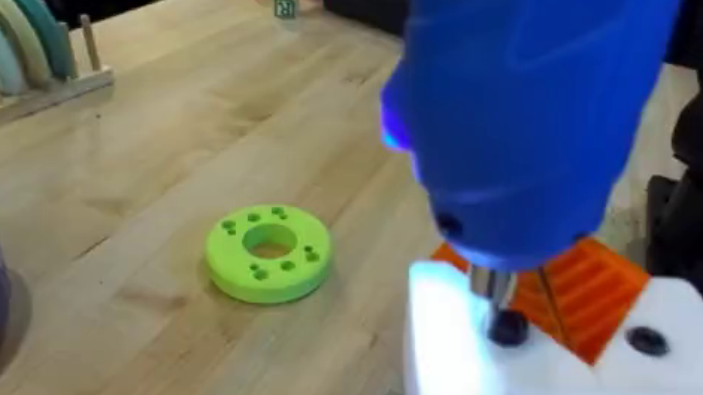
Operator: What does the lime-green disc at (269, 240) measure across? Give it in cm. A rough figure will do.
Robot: 8 cm
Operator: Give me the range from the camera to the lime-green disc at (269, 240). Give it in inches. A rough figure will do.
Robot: 16 in
